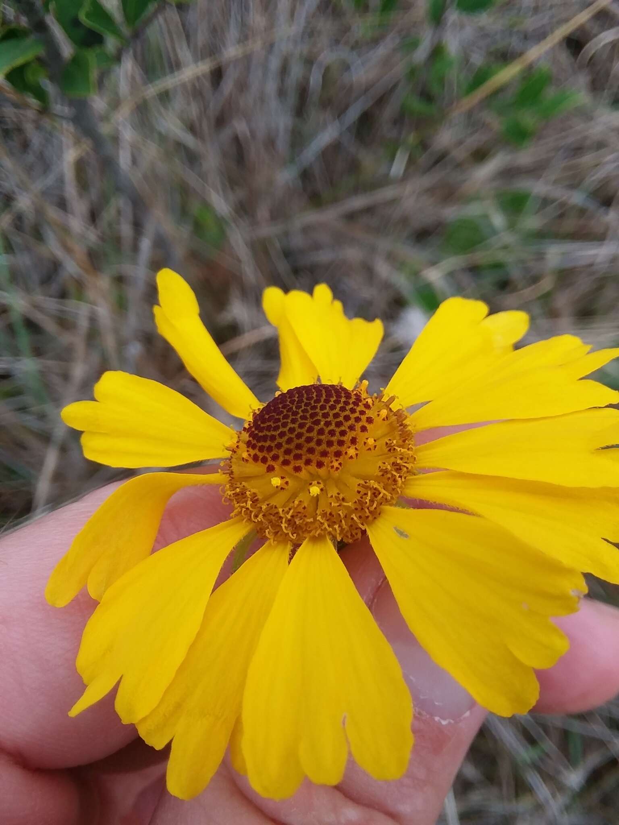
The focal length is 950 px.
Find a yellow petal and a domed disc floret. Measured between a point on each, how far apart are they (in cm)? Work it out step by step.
Yellow petal: pixel (321, 685), depth ≈ 7.2 cm
Domed disc floret: pixel (318, 462), depth ≈ 8.3 cm
Difference across the image ≈ 1.6 cm
Depth difference = 8.3 − 7.2 = 1.1 cm
Straight-line distance = √(difference across the image² + depth difference²) = √(1.6² + 1.1²) = 1.9 cm
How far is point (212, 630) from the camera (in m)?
0.078
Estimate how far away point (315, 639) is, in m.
0.074
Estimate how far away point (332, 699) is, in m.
0.071
